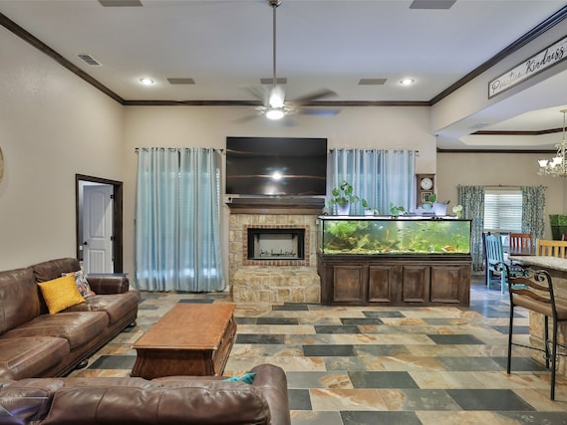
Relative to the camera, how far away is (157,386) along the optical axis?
1.30 m

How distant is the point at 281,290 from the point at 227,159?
8.09 feet

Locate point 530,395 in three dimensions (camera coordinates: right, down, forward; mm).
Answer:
(2042, 1514, 2581)

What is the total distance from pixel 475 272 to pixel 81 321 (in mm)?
7882

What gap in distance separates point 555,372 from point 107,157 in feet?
20.6

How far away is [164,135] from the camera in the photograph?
18.8 ft

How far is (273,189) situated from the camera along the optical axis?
5.62 meters

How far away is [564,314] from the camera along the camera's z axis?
248cm

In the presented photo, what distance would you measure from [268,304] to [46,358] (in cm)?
306

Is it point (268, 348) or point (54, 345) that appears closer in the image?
point (54, 345)

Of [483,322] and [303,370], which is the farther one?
[483,322]

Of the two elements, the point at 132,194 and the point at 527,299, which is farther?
the point at 132,194

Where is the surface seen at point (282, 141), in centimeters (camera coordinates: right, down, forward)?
(-2, -127, 561)

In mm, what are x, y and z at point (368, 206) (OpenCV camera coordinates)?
(1474, -105, 5435)

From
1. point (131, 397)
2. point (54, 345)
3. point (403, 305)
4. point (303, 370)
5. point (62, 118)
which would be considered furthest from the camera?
point (403, 305)

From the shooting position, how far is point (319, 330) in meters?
3.93

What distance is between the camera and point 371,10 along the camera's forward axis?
10.0 feet

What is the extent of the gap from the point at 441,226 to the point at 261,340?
10.9 ft

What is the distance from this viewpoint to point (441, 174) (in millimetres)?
7497

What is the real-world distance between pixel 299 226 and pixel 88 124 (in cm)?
369

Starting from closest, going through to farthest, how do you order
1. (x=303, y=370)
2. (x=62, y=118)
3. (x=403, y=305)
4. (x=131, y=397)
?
(x=131, y=397)
(x=303, y=370)
(x=62, y=118)
(x=403, y=305)

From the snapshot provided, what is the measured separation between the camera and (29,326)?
9.41ft

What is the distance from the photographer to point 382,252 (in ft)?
16.3
